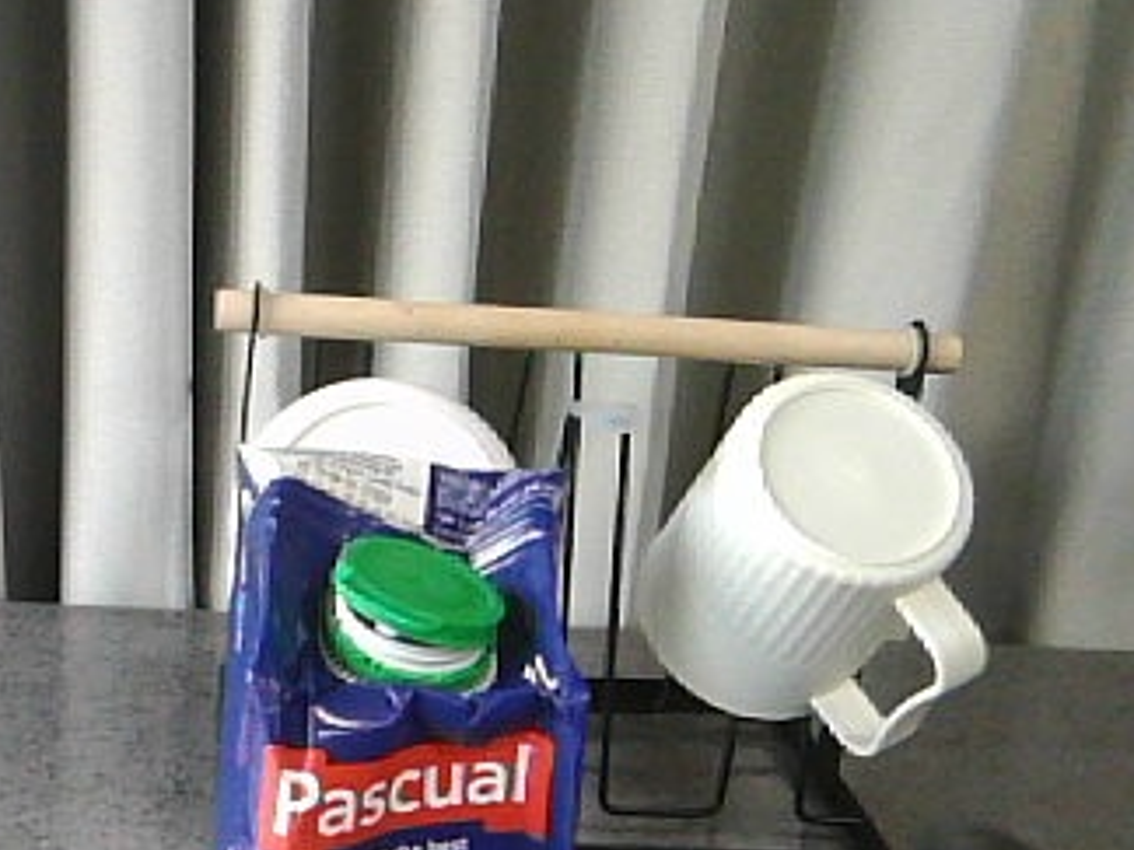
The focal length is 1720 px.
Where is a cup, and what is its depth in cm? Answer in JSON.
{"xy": [820, 522], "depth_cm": 50.5}
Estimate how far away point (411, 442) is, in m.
0.494
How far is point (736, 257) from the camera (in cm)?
74.3
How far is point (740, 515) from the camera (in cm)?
51.3
